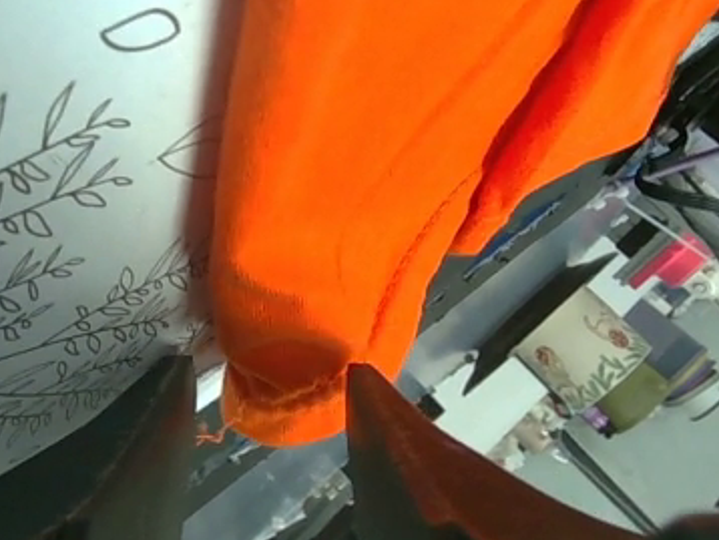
[request] Depth estimate for the surface at <19, 257>, please. (Unit: cm)
[reply] Around 8.3 centimeters.
[request] What's the camera depth reading for the surface at <715, 107> in cm?
[reply] Roughly 45.0 centimeters from the viewpoint.
[request] Which sits closer to the camera, the surface at <348, 177> or the surface at <91, 446>, in this frame?
[reply] Closer: the surface at <91, 446>
[request] Report the depth value at the surface at <390, 520>. (Unit: cm)
[reply] 9.3 centimeters.
[request] In this picture, how far from the camera is the surface at <579, 45> in cm?
[reply] I'd say 16.3 centimeters.
